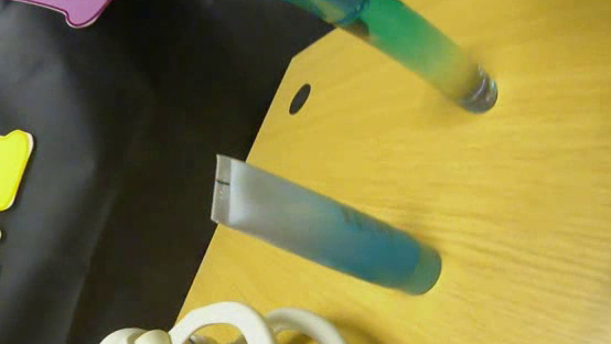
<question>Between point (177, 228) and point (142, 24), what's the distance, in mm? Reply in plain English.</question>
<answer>approx 382 mm</answer>
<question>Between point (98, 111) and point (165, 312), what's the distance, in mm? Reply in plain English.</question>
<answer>approx 374 mm</answer>
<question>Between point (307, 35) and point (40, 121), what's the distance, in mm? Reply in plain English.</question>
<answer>approx 473 mm</answer>
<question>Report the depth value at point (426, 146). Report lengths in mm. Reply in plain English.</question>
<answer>Estimated at 255 mm.</answer>
